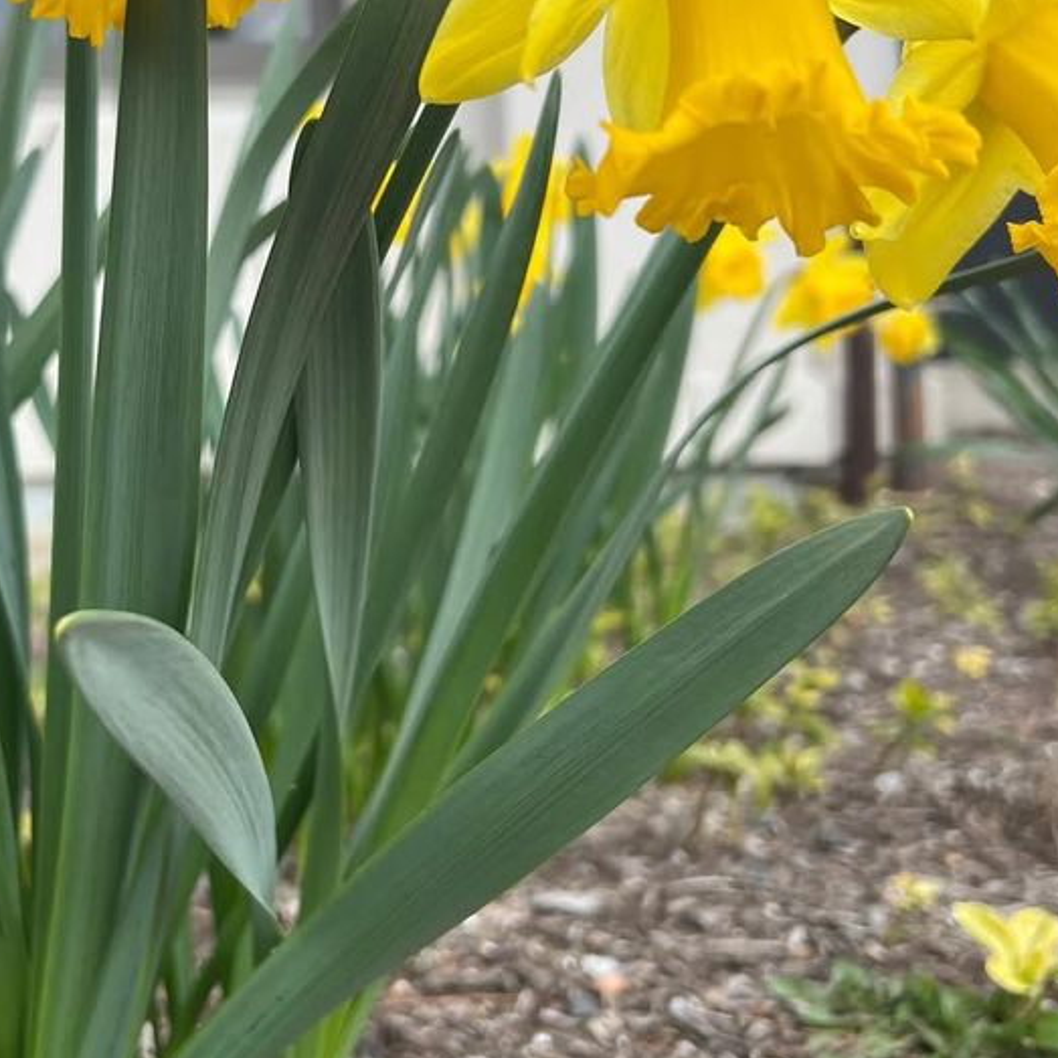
> Not the pixel distance, the real one: how far is the strap-shaped leaf at (502, 832) from the green flower stem at (71, 421)? Round it.
12 centimetres.
> For my depth test, please say which of the green flower stem at (71, 421) and the daffodil flower at (749, 7) is the farther object.
The green flower stem.
